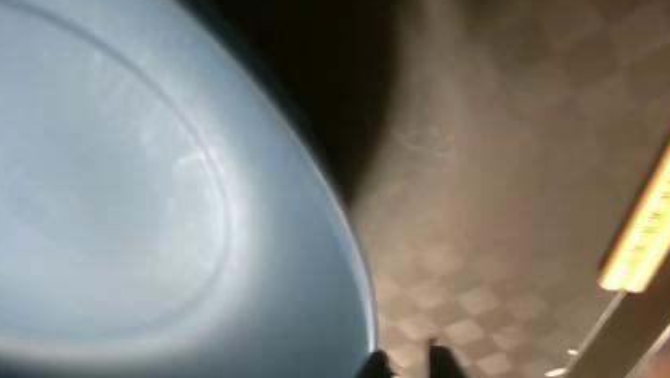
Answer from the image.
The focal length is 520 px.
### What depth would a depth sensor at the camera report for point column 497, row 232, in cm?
Roughly 15.4 centimetres from the viewpoint.

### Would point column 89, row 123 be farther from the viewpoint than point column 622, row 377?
no

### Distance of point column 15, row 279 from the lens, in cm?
Approximately 17.1 centimetres.

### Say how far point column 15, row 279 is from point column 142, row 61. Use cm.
I'd say 9.0 centimetres.

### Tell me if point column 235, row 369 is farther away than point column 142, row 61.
yes

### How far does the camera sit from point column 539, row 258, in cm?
Approximately 15.9 centimetres.

